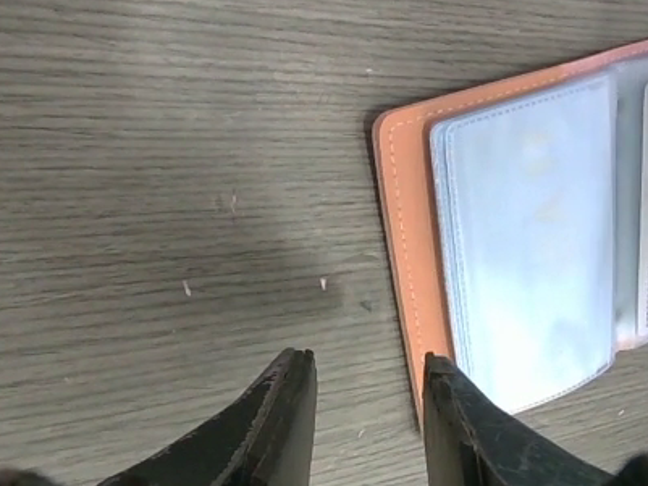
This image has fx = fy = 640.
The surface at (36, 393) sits 14 centimetres from the camera.
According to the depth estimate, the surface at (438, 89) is 16 centimetres from the camera.
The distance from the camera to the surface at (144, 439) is 16 centimetres.
